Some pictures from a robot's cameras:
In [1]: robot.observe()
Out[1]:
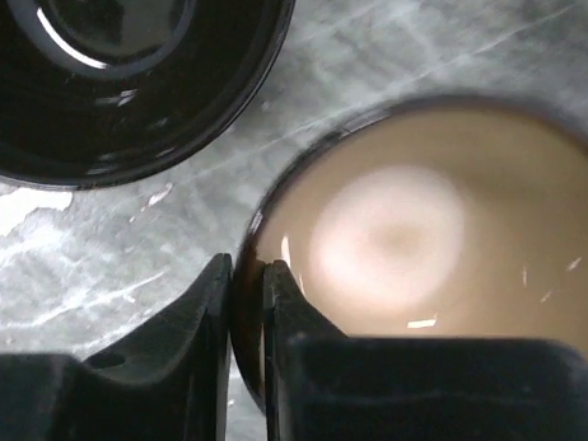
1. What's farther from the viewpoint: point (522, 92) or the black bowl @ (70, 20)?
point (522, 92)
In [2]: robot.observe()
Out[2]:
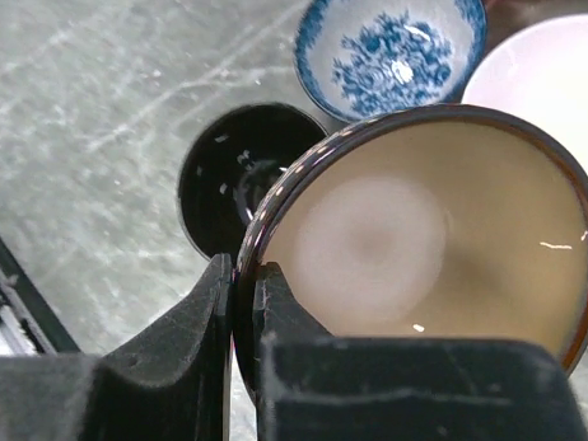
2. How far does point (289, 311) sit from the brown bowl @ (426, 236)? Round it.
0.08m
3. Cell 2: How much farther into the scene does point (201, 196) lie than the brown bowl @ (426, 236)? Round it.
0.18m
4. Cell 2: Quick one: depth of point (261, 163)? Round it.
0.36m
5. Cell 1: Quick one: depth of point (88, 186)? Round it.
0.12m
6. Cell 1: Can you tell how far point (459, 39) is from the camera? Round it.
0.18m
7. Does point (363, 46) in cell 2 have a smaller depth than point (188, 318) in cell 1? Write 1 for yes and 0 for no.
0
